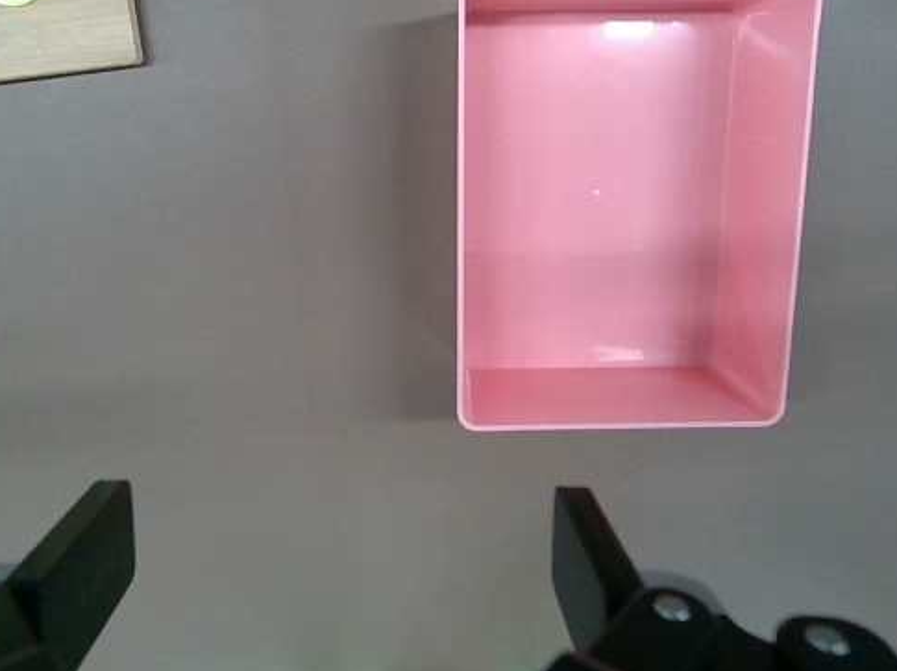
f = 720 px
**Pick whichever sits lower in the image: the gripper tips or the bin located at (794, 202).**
The gripper tips are lower in the image.

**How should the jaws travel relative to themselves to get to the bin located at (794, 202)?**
It's 29.2 centimeters right, 4.7 centimeters up and 33.9 centimeters forward.

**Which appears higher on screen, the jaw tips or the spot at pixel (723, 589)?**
In the image, the jaw tips appear higher than the spot at pixel (723, 589).

